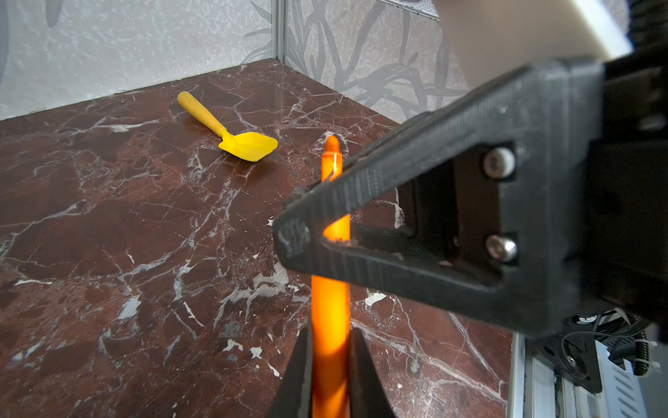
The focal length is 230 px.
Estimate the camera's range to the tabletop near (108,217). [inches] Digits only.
10.7

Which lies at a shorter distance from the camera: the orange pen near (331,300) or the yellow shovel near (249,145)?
orange pen

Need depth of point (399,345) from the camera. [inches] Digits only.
9.5

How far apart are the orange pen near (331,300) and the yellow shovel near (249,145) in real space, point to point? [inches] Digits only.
14.2

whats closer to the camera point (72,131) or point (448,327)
point (448,327)

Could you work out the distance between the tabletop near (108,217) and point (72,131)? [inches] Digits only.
7.3

